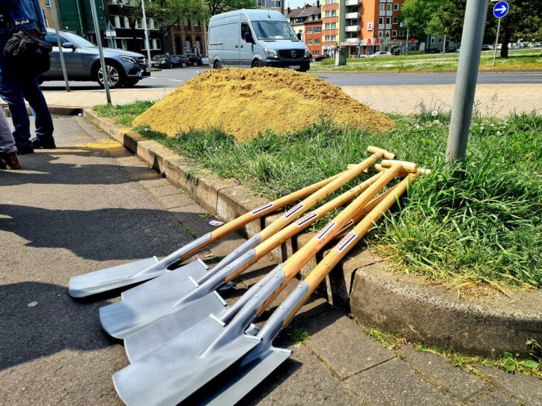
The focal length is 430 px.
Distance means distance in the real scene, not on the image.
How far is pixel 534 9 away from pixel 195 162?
111 ft

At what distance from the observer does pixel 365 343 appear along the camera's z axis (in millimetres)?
1887

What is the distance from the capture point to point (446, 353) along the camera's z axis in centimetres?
179

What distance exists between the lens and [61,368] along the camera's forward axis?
1.78m

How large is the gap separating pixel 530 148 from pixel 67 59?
1401cm

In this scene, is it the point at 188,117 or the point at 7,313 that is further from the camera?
the point at 188,117

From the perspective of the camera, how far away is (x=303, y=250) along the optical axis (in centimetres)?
211

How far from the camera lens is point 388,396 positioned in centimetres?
159

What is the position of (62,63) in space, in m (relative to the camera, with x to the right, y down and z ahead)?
(-5.82, -3.89, 11.98)

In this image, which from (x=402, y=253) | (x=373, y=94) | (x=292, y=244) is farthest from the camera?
(x=373, y=94)

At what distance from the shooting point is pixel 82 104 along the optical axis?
1007cm

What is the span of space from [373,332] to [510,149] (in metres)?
2.15

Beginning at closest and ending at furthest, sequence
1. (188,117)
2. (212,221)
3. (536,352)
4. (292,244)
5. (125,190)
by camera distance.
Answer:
1. (536,352)
2. (292,244)
3. (212,221)
4. (125,190)
5. (188,117)

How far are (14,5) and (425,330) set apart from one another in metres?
5.32

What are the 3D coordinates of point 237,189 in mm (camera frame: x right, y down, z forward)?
(-250, -102, 3228)

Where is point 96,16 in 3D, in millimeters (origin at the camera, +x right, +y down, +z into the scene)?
(-3419, -3662, 8388)

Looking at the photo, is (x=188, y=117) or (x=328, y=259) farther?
(x=188, y=117)

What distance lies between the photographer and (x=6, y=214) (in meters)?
3.47

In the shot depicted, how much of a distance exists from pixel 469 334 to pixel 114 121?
21.3ft

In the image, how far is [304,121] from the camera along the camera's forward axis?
4.62m

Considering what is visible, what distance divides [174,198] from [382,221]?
6.90 feet

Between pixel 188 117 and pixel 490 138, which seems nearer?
pixel 490 138

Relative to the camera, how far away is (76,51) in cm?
1368
